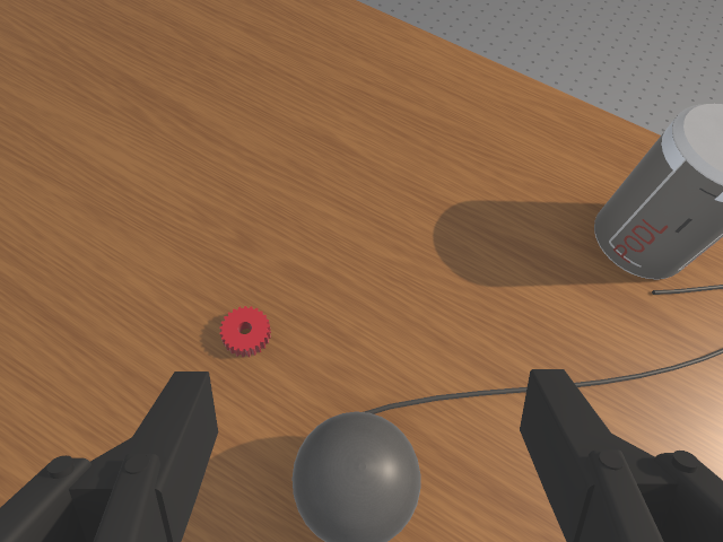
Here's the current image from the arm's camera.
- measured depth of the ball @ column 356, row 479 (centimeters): 23.5
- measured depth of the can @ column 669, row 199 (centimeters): 32.6
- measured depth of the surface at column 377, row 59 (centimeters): 49.0
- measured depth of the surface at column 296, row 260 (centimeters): 36.9
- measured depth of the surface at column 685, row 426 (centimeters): 33.2
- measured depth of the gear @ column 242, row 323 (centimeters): 33.0
